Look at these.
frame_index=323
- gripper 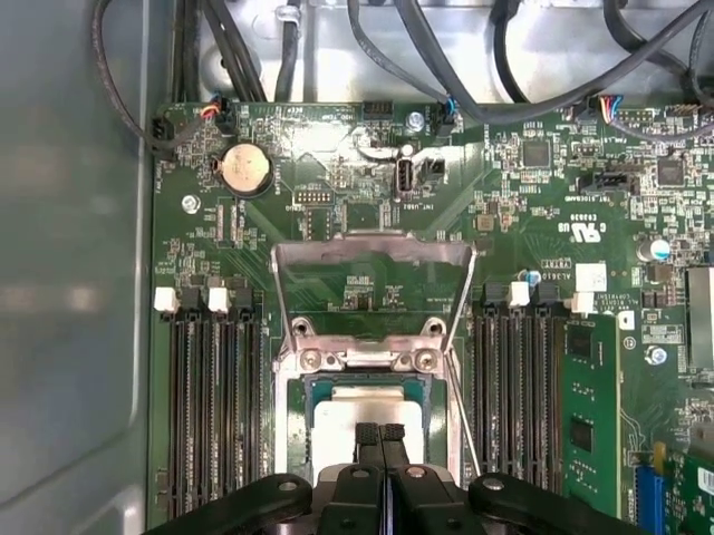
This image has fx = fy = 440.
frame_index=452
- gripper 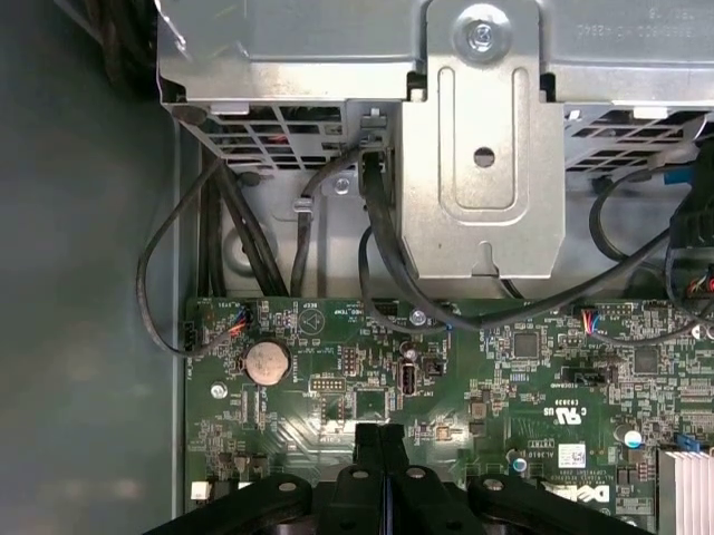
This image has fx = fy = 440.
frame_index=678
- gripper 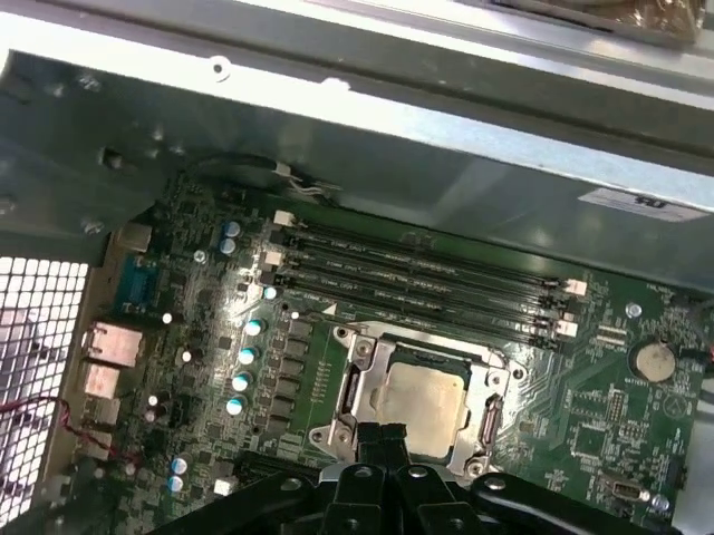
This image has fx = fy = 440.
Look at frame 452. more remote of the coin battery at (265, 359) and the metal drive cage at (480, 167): The coin battery.
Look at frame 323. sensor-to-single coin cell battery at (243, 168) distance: 7.1 in.
